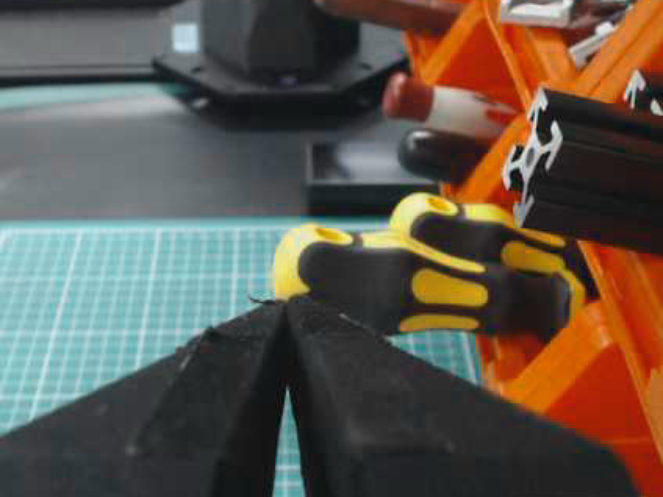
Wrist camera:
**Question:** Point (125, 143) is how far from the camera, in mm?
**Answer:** Maybe 675 mm.

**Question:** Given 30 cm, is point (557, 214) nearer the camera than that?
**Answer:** Yes.

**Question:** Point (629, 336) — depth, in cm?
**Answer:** 19.3 cm, roughly.

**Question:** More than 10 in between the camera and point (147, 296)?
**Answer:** Yes.

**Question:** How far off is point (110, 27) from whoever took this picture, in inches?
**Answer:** 32.5 in from the camera.

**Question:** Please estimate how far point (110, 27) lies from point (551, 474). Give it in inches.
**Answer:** Roughly 31.6 in in a straight line.

